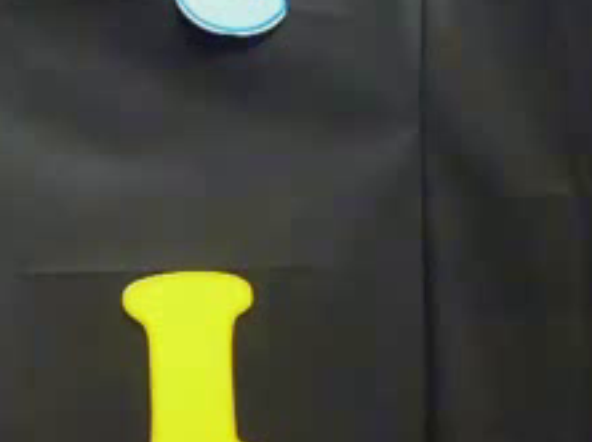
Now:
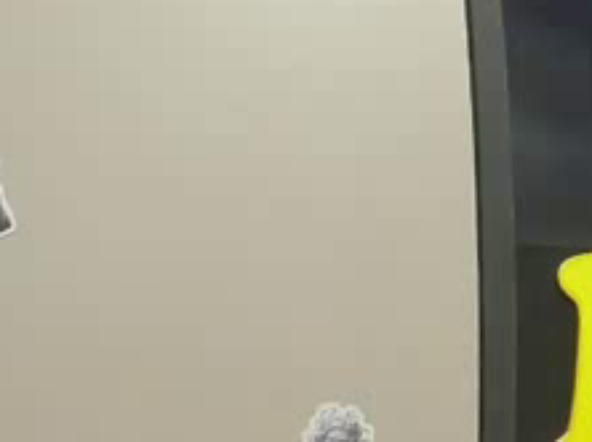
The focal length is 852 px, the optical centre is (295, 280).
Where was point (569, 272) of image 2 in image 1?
[134, 296]
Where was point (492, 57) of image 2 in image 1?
out of view
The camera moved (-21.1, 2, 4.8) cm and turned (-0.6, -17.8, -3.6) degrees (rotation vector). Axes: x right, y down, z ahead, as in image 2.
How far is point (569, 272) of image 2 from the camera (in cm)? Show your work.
Match in image 1: (134, 296)
Lens distortion: too large to triangulate
Estimated depth ≈ 103.4 cm
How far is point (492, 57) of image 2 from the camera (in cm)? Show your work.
Match in image 1: out of view, so can't triangulate
Estimated depth ≈ 38.4 cm
